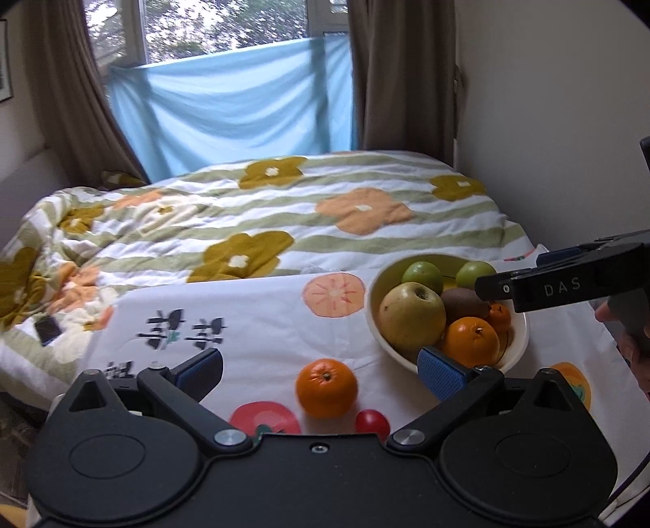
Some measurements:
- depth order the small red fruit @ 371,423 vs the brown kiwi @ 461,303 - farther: the brown kiwi
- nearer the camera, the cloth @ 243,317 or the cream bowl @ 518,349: the cream bowl
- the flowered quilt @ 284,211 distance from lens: 94 centimeters
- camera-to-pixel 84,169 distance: 127 centimeters
